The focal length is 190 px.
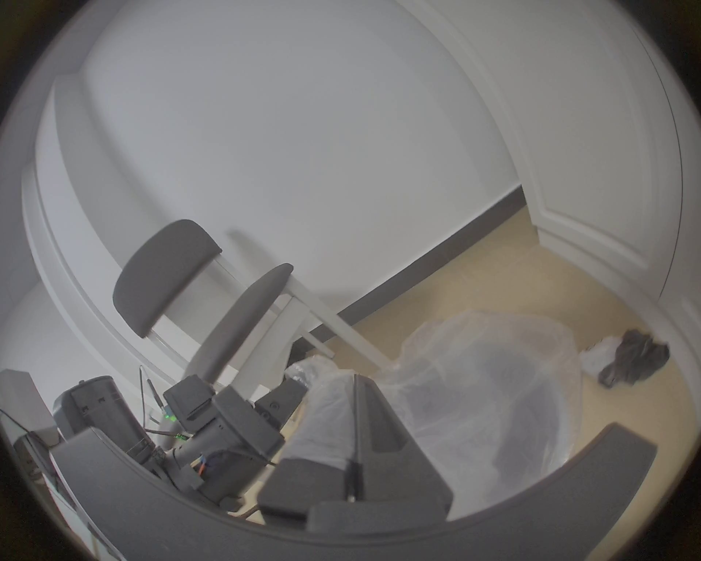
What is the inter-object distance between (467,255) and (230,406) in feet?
2.522

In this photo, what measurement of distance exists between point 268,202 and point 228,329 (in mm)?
483

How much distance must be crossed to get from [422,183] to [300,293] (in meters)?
0.520

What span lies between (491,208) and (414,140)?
1.224ft

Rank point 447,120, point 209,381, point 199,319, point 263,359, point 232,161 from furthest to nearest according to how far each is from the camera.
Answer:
1. point 199,319
2. point 232,161
3. point 447,120
4. point 263,359
5. point 209,381

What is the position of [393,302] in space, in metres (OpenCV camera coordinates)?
(0.178, 0.088, 0.753)

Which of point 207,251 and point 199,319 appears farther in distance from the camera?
point 199,319

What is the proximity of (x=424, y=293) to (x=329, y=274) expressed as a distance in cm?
36.5

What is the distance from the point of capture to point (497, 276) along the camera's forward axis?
1.596ft

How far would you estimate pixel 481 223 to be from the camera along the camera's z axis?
599 mm

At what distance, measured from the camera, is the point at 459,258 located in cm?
65.4

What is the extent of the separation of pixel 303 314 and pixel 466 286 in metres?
0.515

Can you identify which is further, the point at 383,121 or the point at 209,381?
the point at 383,121

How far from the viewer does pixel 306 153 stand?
507 mm

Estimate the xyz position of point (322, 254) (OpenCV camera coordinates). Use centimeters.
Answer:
(-10.1, -9.6, 67.5)

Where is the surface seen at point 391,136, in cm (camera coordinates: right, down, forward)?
(12.6, -44.2, 48.0)

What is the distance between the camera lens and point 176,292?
0.448 metres

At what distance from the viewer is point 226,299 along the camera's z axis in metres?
0.722

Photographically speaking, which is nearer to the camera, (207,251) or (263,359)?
(263,359)

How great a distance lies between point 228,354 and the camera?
0.225 meters

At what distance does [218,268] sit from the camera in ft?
2.298

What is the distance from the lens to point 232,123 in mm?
437

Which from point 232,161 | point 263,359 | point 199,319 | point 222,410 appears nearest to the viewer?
point 222,410
